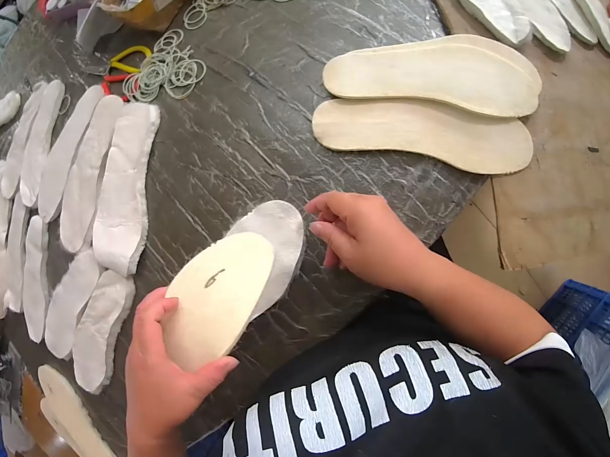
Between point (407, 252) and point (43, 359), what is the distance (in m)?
0.753

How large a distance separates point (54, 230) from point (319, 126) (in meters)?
0.514

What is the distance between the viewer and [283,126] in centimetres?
37.5

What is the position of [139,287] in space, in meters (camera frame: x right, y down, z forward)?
(-0.248, 0.088, 0.416)

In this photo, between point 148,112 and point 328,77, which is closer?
point 328,77

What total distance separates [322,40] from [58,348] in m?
0.704

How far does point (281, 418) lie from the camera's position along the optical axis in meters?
0.228

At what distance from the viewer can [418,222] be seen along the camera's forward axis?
1.128 ft

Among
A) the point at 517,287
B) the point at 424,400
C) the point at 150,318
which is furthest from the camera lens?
the point at 517,287

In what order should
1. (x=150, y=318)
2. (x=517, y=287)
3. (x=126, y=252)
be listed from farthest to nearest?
(x=517, y=287), (x=126, y=252), (x=150, y=318)

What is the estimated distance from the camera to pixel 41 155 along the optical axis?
1.439 ft

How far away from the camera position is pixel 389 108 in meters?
0.338

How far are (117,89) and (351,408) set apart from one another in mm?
572

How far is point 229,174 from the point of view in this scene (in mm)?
389

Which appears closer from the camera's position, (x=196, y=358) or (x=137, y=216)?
(x=196, y=358)

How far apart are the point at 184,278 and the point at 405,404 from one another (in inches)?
9.23

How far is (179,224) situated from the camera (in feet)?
1.316

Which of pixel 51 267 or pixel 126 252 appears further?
pixel 51 267

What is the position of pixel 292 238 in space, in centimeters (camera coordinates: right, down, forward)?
(-1.4, 1.2, 35.5)

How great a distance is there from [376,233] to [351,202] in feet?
0.130

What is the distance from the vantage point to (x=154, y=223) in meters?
0.409

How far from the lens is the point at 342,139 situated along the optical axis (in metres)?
0.354

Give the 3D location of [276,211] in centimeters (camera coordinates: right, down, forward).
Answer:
(-3.4, -2.0, 36.2)
